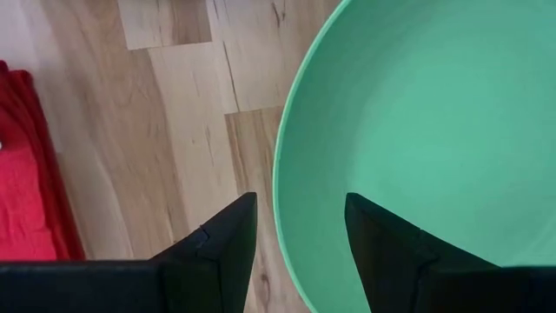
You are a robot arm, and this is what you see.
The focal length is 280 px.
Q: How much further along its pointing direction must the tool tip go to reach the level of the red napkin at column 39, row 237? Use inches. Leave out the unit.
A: 1.0
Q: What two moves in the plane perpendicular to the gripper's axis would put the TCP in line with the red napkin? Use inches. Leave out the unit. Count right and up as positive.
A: -5.3, -1.3
